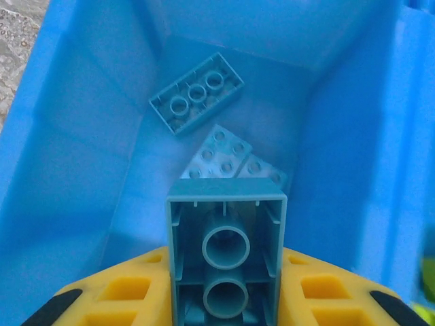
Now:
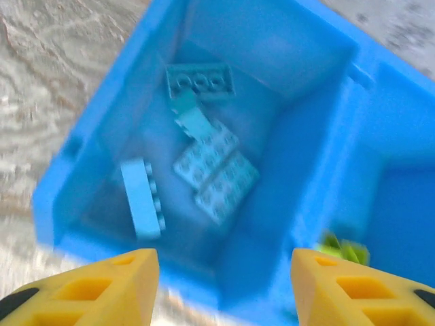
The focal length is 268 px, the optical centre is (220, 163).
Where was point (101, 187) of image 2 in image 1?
[100, 242]
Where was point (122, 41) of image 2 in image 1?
hidden
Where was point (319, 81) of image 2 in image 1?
[354, 33]
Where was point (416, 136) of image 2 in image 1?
out of view
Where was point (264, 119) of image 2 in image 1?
[289, 107]
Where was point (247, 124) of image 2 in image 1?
[267, 120]
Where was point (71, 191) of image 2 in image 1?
[14, 284]
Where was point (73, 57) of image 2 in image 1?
hidden
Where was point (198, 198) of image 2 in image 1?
hidden
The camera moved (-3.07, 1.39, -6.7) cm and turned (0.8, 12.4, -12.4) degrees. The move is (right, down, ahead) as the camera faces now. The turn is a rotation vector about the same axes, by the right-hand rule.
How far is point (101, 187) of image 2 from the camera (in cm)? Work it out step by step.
In image 1: (100, 242)
Lens distortion: small
With the camera's turn undone = (100, 242) rotated by (-0.8, -12.4, 12.4) degrees = (3, 219)
Parallax in x = 3 - 101 = -98 px
Pixels from centre = 3 - 220 = -217 px
Depth = (focal length * move right - pixels from centre * move ahead) / parallax = (268 * (-3.07) - (-217) * (-6.7)) / (-98) = (-822.76 - 1453.9) / (-98) = -2276.66 / (-98) = 23.2 cm
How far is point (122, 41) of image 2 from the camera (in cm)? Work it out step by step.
In image 1: hidden, so can't triangulate
Estimated depth ~ 26.6 cm
